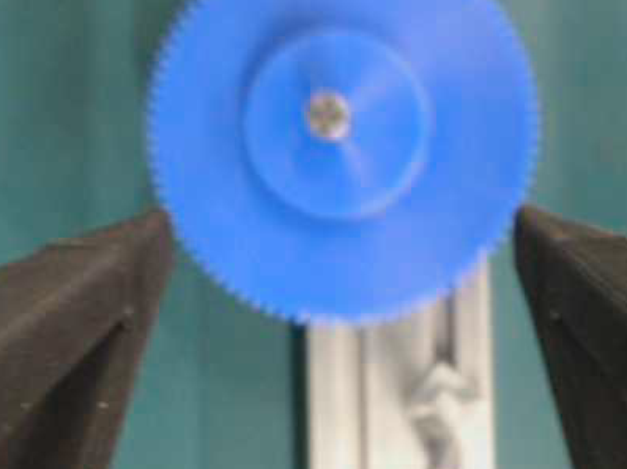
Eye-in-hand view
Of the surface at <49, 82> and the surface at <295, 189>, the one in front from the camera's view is the surface at <295, 189>.
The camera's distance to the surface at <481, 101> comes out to thirty-one centimetres.
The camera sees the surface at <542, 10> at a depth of thirty-seven centimetres.
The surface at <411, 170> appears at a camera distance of thirty-one centimetres.
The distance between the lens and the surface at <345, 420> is thirty-five centimetres.
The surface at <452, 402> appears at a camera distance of thirty-three centimetres.
